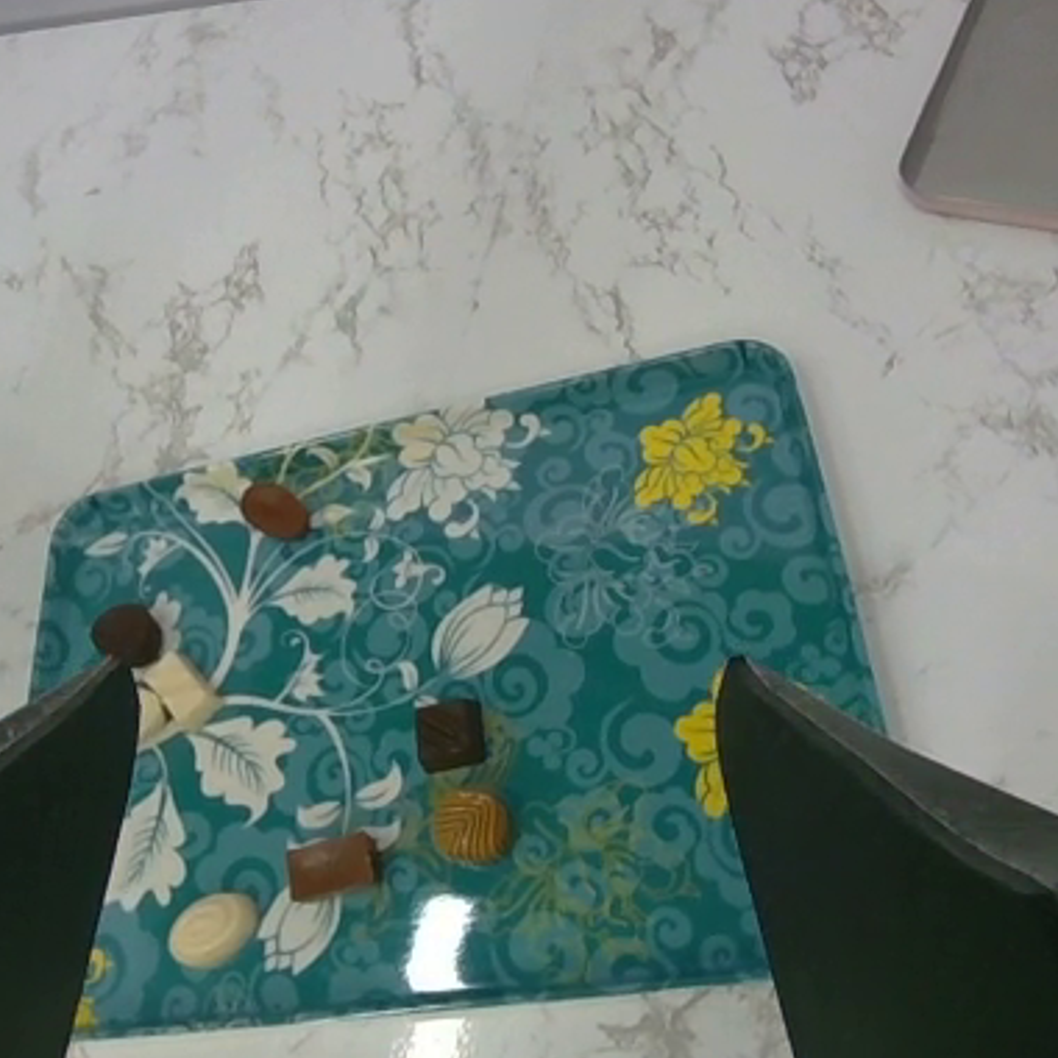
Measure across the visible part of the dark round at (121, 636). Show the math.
Real size ≈ 3.4 cm
Edge pixels: (93, 636), (162, 636)
Size in the image = 162 - 93 = 69 px
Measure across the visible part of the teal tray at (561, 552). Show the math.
Real size ≈ 26.6 cm
Edge pixels: (419, 415), (495, 1000)
Size in the image = √((495 - 419)² + (1000 - 415)²) = 590 px
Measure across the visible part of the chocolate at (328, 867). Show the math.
Real size ≈ 3.8 cm
Edge pixels: (288, 878), (378, 855)
Size in the image = √((378 - 288)² + (878 - 855)²) = 93 px
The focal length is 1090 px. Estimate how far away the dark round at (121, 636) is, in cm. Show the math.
Distance = focal length · real size / size in the image = 1090 · 3.4 / 69 = 53.7 cm
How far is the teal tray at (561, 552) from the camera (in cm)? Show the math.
Distance = focal length · real size / size in the image = 1090 · 26.6 / 590 = 49.1 cm
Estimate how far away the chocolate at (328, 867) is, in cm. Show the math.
Distance = focal length · real size / size in the image = 1090 · 3.8 / 93 = 44.5 cm
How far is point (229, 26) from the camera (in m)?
0.751
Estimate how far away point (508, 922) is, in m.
0.416
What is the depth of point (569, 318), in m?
0.541
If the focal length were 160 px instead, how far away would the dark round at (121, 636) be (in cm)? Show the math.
Distance = focal length · real size / size in the image = 160 · 3.4 / 69 = 7.9 cm
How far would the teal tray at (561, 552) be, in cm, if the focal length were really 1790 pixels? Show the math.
Distance = focal length · real size / size in the image = 1790 · 26.6 / 590 = 80.7 cm
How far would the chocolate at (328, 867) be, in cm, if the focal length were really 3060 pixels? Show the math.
Distance = focal length · real size / size in the image = 3060 · 3.8 / 93 = 125.0 cm
